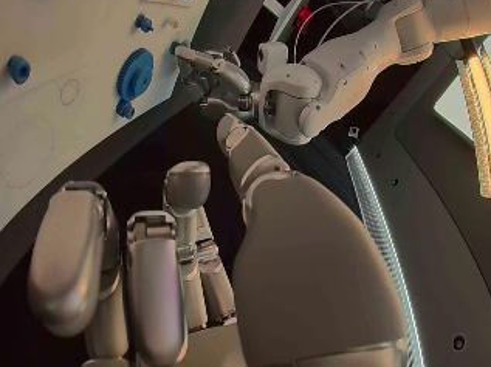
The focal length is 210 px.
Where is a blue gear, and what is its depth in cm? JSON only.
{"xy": [135, 75], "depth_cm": 22.3}
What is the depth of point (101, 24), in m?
0.140
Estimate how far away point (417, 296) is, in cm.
115.7
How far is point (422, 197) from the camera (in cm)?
147.1
